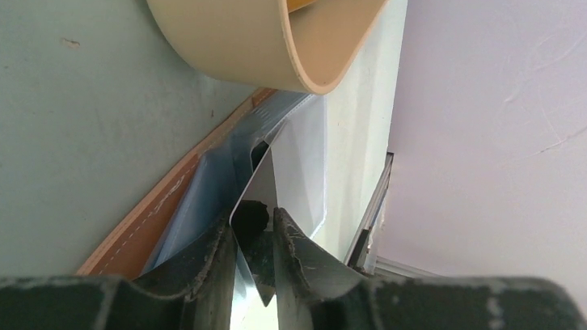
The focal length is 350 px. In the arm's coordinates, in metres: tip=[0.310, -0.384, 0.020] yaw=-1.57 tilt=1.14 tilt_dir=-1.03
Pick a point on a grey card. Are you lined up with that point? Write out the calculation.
Grey card: at (260, 183)
Going straight down, the gripper lands at: (252, 213)
Error right in the picture ≈ -0.003 m
Error up in the picture ≈ 0.016 m
Picture right, in the arm's axes = (cos(yaw), sin(yaw)) = (cos(-1.57), sin(-1.57)) = (0.001, -1.000)
Picture up, in the arm's axes = (-sin(yaw), cos(yaw)) = (1.000, 0.001)
Move = error right × picture right + error up × picture up = -0.003 × (0.001, -1.000) + 0.016 × (1.000, 0.001) = (0.016, 0.003) m
New position = tip + move = (0.310, -0.384) + (0.016, 0.003) = (0.326, -0.381) m
Length of the move = √(0.016² + 0.003²) = 0.016 m
Lined up (within 0.02 m)? 0.016 < 0.02, so yes
